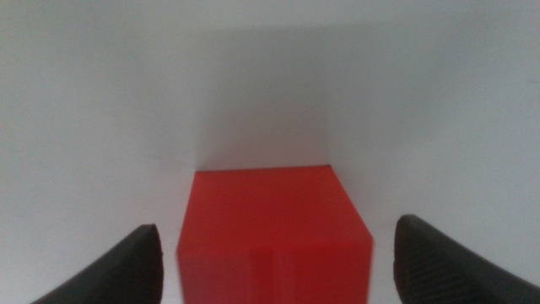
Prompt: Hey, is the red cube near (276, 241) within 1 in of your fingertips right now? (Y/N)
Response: Y

